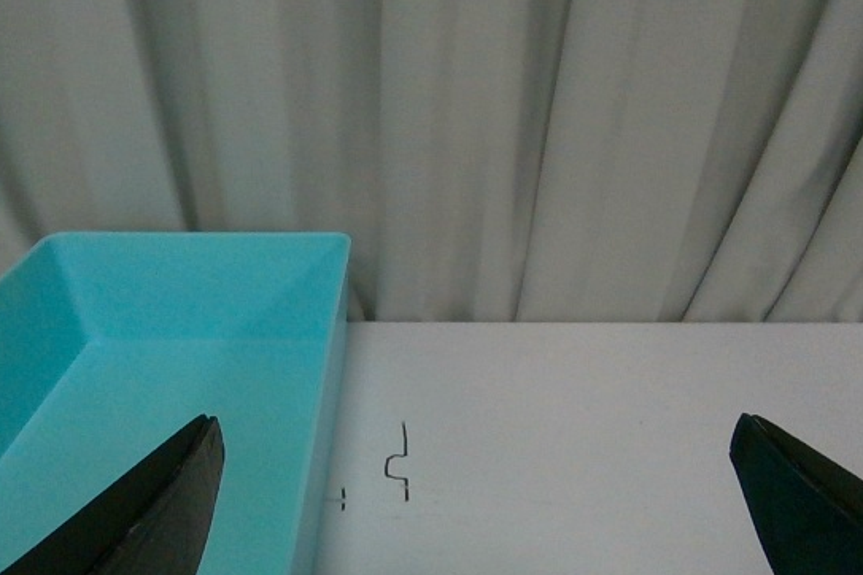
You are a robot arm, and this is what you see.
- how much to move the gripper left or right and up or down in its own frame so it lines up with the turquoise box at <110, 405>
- Move the gripper 23.4 centimetres left and 24.4 centimetres down.
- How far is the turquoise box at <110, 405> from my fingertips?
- Looks like 44.4 centimetres.
